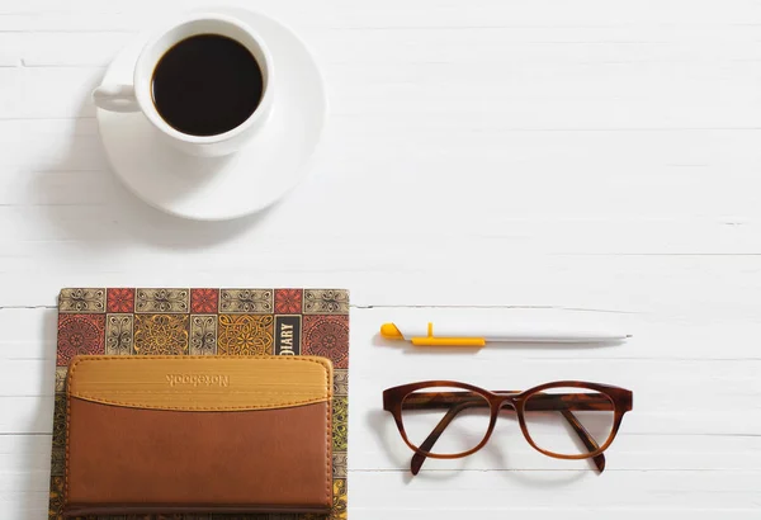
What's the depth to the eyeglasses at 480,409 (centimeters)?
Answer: Approx. 71.0cm.
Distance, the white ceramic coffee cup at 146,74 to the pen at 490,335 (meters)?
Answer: Approx. 0.243m.
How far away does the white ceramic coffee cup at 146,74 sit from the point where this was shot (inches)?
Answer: Approx. 26.1in.
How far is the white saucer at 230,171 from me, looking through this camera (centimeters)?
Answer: Approx. 69.7cm.
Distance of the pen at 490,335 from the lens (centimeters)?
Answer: Approx. 70.9cm.
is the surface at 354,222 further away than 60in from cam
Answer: No.
